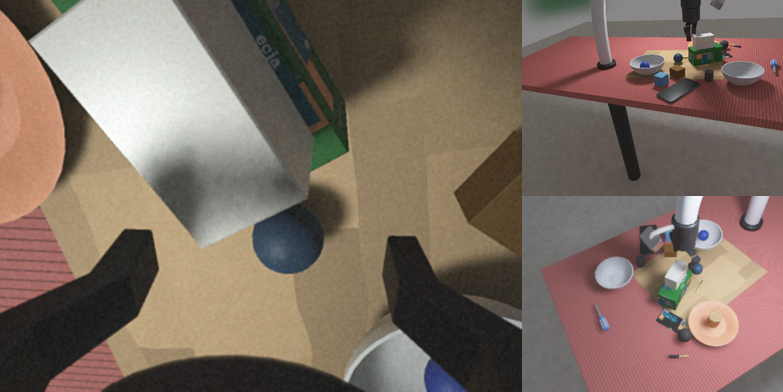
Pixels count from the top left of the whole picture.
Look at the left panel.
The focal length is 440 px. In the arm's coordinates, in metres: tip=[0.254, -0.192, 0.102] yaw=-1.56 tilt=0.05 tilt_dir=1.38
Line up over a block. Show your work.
Block: pixel (520, 196)
Spot straight below the gripper: (285, 181)
Error right in the image ≈ 0.117 m
Error up in the image ≈ -0.018 m
Image right, in the arm's axes = (cos(yaw), sin(yaw)) = (cos(-1.56), sin(-1.56)) = (0.011, -1.000)
Image up, in the arm's axes = (-sin(yaw), cos(yaw)) = (1.000, 0.011)
Move = error right · image right + error up · image up = 0.117 · (0.011, -1.000) + (-0.018) · (1.000, 0.011) = (-0.017, -0.117) m
Target = tip + move = (0.254, -0.192) + (-0.017, -0.117) = (0.237, -0.309) m
Length of the move = √((-0.017)² + (-0.117)²) = 0.118 m
Lined up before moving (within 0.02 m)? 0.118 ≥ 0.02, so no
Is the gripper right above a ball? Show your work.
Ball: pixel (289, 239)
Spot straight below the gripper: (285, 181)
Error right in the image ≈ 0.000 m
Error up in the image ≈ -0.050 m
Image right, in the arm's axes = (cos(yaw), sin(yaw)) = (cos(-1.56), sin(-1.56)) = (0.011, -1.000)
Image up, in the arm's axes = (-sin(yaw), cos(yaw)) = (1.000, 0.011)
Move = error right · image right + error up · image up = 0.000 · (0.011, -1.000) + (-0.050) · (1.000, 0.011) = (-0.050, -0.001) m
Target = tip + move = (0.254, -0.192) + (-0.050, -0.001) = (0.204, -0.193) m
Length of the move = √((-0.050)² + (-0.001)²) = 0.050 m
Lined up (within 0.02 m)? 0.050 ≥ 0.02, so no
